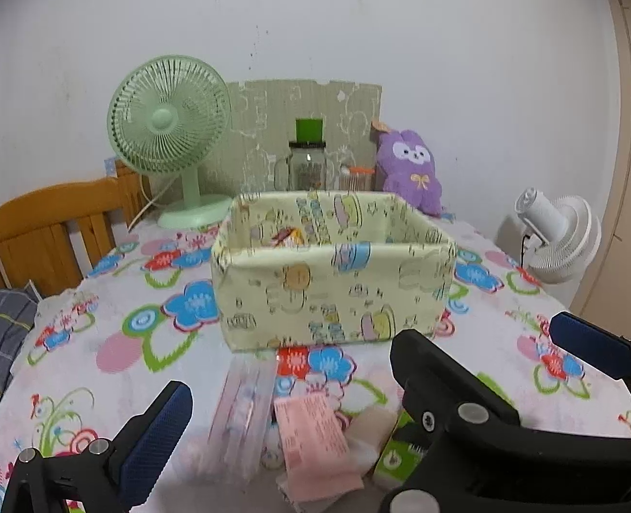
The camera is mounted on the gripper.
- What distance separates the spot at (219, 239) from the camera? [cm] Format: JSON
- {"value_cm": 21.9}
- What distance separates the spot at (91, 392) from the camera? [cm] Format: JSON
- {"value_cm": 18.5}
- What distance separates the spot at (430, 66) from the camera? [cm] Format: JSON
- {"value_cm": 59.0}
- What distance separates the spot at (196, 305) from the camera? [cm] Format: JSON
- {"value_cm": 30.4}
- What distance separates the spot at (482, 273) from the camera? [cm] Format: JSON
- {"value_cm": 38.1}
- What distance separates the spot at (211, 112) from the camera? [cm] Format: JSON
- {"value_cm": 41.3}
